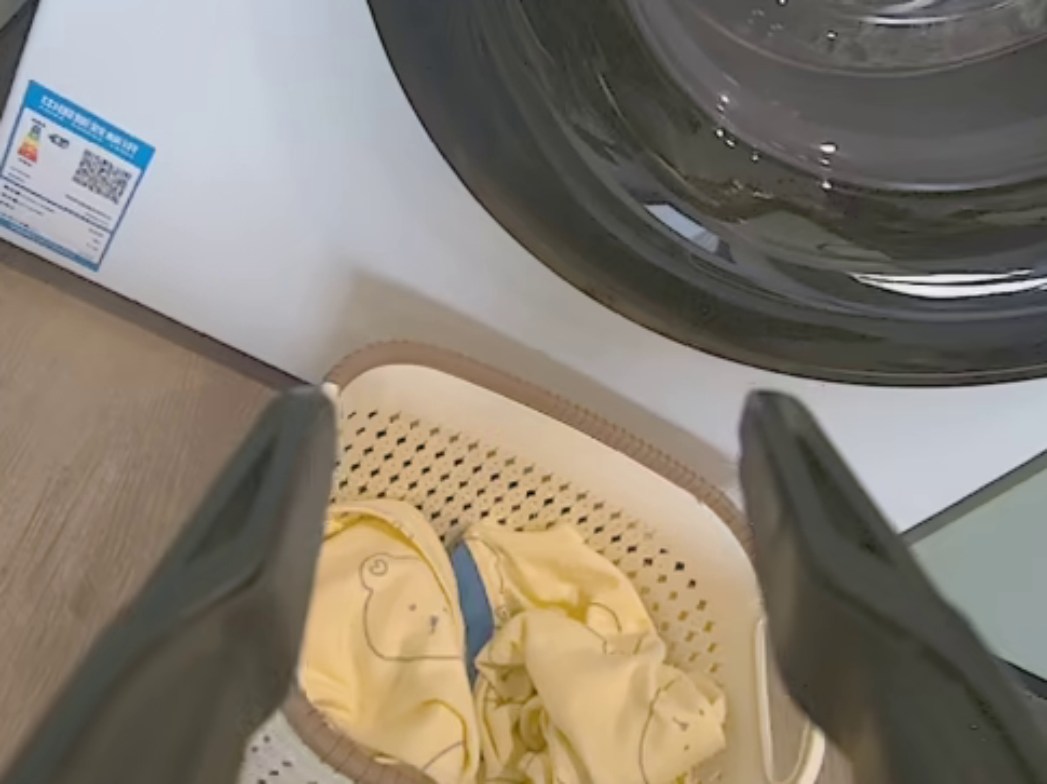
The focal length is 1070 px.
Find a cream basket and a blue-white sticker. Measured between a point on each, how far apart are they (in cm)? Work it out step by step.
Cream basket: at (467, 445), depth ≈ 60.8 cm
Blue-white sticker: at (63, 176), depth ≈ 56.6 cm
Gap across the image ≈ 26.2 cm
Depth gap = 60.8 - 56.6 = 4.2 cm
Straight-line distance = √(gap across the image² + depth gap²) = √(26.2² + 4.2²) = 26.5 cm
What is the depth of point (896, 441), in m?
0.637
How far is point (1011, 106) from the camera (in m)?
0.500
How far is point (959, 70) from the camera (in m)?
0.496
